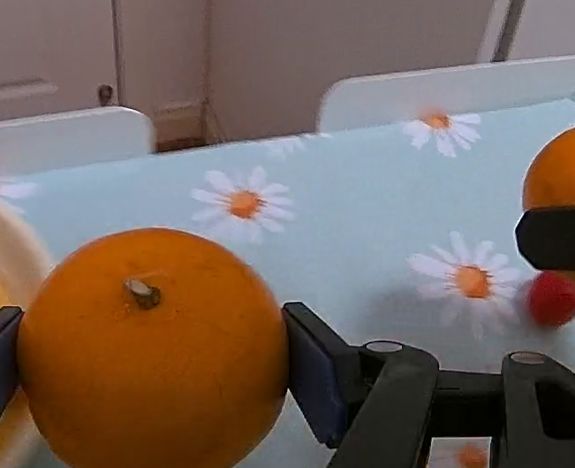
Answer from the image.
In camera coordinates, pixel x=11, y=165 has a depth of 33.7 centimetres.
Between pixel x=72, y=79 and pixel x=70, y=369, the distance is 128.3 centimetres.
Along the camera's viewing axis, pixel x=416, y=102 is 41.2 centimetres out.
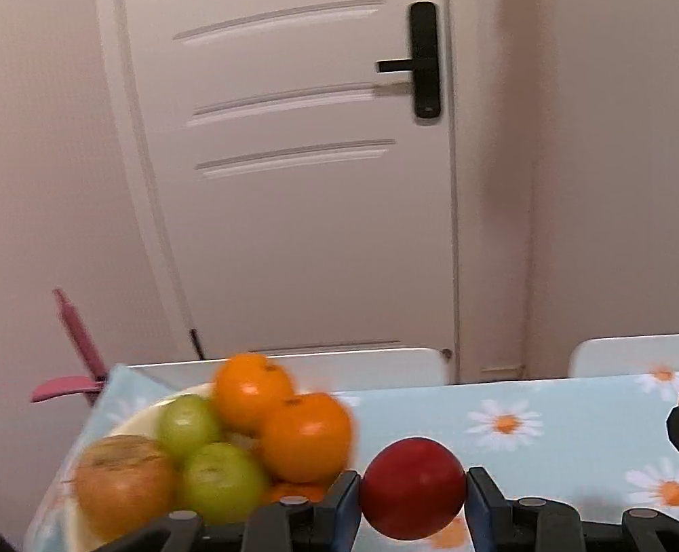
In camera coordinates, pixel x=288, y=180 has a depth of 122.4 centimetres.
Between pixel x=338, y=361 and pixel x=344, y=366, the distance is 0.6 centimetres.
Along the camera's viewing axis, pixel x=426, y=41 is 102.8 centimetres out.
